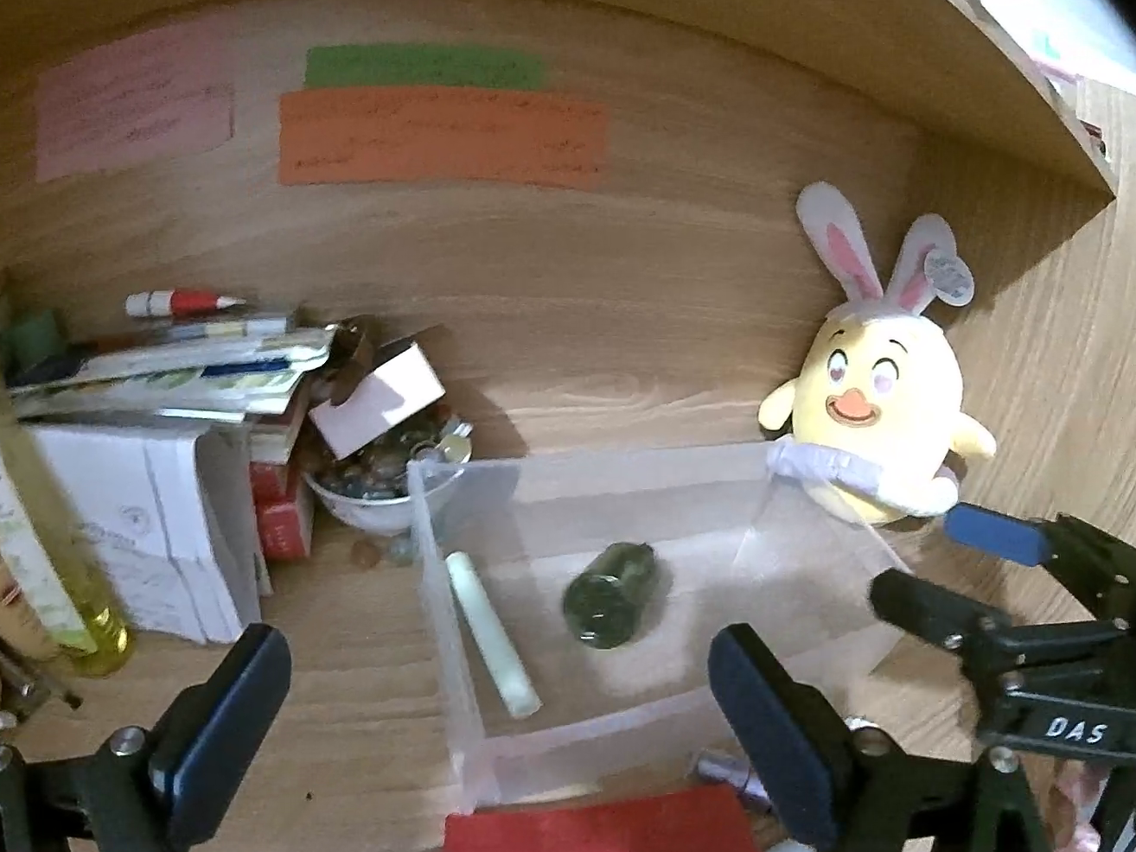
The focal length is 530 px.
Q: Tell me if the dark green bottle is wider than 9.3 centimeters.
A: nope
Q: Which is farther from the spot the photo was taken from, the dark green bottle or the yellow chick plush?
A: the yellow chick plush
